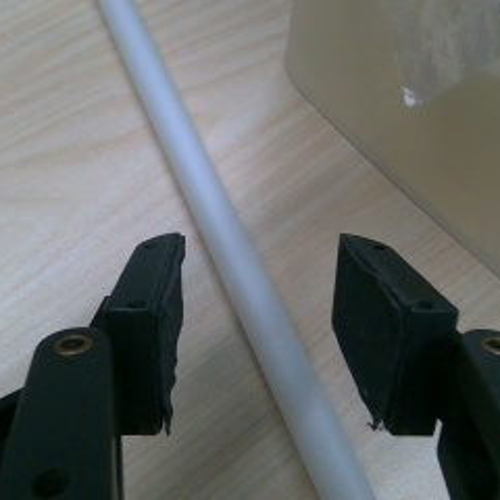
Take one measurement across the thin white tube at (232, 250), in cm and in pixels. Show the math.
Actual size: about 1.1 cm
Edges: (213, 259), (249, 243)
Apparent size = sqrt((249 - 213)^2 + (259 - 243)^2) = 39 px
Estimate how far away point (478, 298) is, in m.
0.133
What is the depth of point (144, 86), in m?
0.158
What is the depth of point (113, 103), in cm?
15.9
